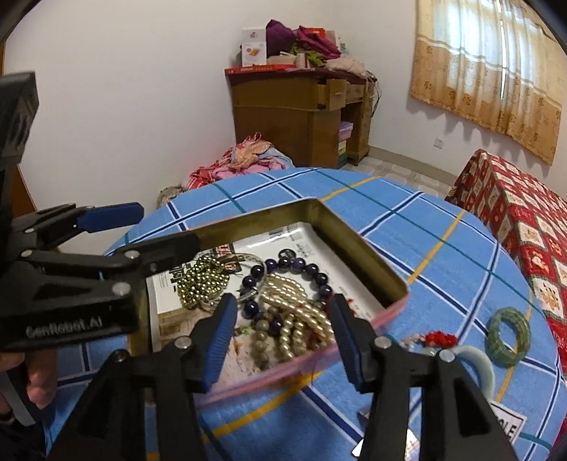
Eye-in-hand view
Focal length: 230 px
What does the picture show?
A black gripper is held over an open box of beaded jewelry, with more bangles beside it and a cabinet and curtains behind.
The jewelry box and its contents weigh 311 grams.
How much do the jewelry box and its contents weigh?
They weigh 311 grams.
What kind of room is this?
It looks like a home interior with pale walls and a curtained window.
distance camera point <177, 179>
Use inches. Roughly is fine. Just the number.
45
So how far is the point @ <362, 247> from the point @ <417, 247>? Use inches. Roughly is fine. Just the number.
4
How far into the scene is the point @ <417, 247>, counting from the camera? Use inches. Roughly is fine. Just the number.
9
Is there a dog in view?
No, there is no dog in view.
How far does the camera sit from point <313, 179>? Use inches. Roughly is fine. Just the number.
14
